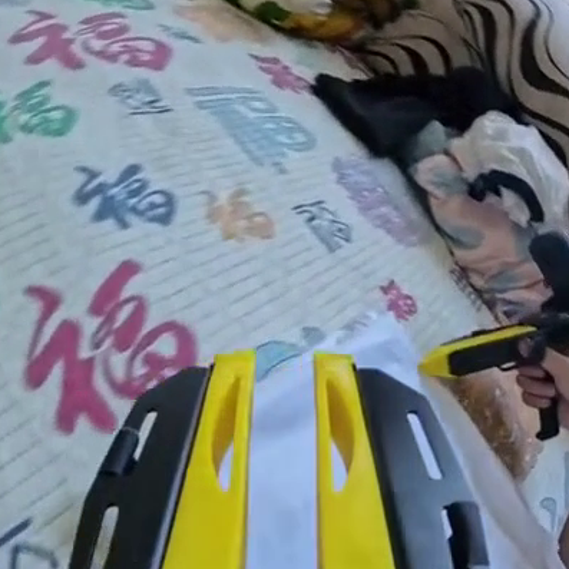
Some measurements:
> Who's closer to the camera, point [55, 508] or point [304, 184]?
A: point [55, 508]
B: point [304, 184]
A: point [55, 508]
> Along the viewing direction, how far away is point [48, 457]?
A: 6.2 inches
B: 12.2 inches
A: 6.2 inches
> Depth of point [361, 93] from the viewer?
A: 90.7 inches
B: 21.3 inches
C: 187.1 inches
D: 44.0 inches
B: 21.3 inches
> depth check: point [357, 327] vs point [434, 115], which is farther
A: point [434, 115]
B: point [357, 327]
A: point [434, 115]
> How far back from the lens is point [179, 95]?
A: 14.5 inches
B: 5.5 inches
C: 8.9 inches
A: 14.5 inches
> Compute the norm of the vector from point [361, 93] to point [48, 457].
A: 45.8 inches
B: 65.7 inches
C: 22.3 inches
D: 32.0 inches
C: 22.3 inches
